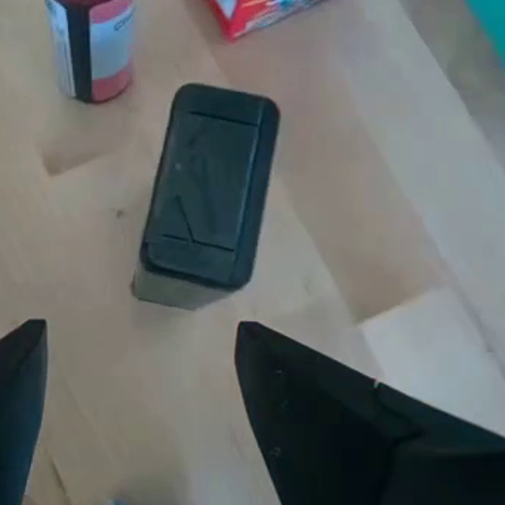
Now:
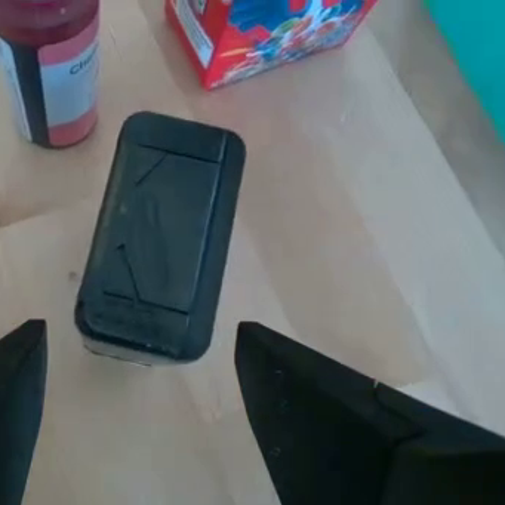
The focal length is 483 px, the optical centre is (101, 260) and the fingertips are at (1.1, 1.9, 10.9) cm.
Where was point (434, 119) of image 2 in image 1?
[443, 54]
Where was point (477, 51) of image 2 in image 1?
out of view
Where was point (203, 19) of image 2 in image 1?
out of view
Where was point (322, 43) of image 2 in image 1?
out of view
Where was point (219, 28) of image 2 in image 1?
out of view
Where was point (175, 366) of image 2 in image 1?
[223, 294]
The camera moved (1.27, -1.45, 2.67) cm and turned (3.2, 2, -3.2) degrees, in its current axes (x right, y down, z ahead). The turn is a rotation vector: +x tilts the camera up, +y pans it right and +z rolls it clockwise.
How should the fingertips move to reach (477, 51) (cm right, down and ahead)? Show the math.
Match in image 1: out of view, so can't triangulate
Estimated depth ≈ 20.2 cm
Right of the camera ≈ 15.9 cm
Down from the camera ≈ -8.9 cm
Offset = (right, down, depth) − fingertips = (15.9, -8.9, 20.2) − (1.1, 1.9, 10.9) = (14.8, -10.8, 9.3) cm
Between the fingers? no
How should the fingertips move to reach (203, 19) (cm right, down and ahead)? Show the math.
Match in image 1: out of view, so can't triangulate
Estimated depth ≈ 18.1 cm
Right of the camera = (x − centre x) × depth / focal length = (203 − 101) × 18.1 / 483 = 3.8 cm
Down from the camera = (y − centre y) × depth / focal length = (19 − 260) × 18.1 / 483 = -9.0 cm
Offset = (right, down, depth) − fingertips = (3.8, -9.0, 18.1) − (1.1, 1.9, 10.9) = (2.7, -10.9, 7.2) cm
Between the fingers? no
